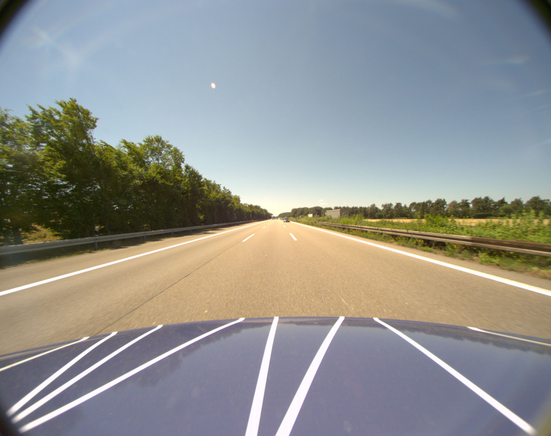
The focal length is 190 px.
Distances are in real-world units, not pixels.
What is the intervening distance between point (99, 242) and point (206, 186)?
2491 centimetres

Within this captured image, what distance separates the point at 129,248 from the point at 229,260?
28.0ft

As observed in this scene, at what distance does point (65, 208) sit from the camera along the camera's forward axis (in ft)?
37.7

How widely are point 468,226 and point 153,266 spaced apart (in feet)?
40.1

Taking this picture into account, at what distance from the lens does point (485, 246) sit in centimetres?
583

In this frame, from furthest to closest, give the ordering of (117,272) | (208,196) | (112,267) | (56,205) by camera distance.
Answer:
(208,196), (56,205), (112,267), (117,272)

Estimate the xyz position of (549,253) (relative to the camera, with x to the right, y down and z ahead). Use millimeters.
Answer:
(6269, 760, 4440)

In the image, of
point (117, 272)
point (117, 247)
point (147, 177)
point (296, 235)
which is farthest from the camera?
point (147, 177)

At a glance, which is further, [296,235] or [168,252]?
[296,235]

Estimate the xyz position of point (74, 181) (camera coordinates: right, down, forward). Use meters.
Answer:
(-12.40, -2.38, 11.86)

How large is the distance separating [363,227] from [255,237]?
8.60 meters

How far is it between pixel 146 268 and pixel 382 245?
10.7 metres

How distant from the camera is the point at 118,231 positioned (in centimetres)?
1516

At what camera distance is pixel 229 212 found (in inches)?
1953

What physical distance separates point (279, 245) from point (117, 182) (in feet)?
46.4

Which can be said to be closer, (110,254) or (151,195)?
(110,254)

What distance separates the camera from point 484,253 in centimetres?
632

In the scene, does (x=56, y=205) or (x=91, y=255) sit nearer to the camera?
(x=91, y=255)

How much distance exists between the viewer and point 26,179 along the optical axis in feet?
31.4

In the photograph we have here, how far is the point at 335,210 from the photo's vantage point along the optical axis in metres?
58.6

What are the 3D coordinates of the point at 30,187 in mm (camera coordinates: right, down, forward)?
(-14980, -2003, 11782)

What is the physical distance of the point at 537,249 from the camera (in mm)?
4818

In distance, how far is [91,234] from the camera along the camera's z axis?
13.3 m
